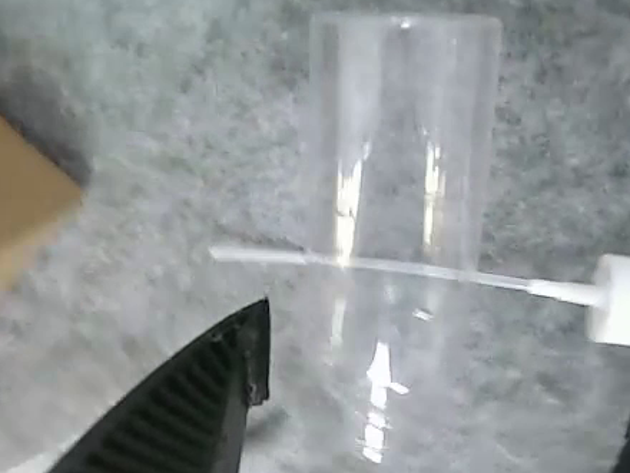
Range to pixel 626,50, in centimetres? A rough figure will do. 15 centimetres.
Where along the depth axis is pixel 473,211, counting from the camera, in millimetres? 173 millimetres.
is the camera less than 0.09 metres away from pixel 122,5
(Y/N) N.
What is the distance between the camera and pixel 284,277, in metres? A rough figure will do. 0.19 metres.
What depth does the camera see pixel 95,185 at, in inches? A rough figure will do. 7 inches.
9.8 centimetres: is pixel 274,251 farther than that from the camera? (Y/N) Y.
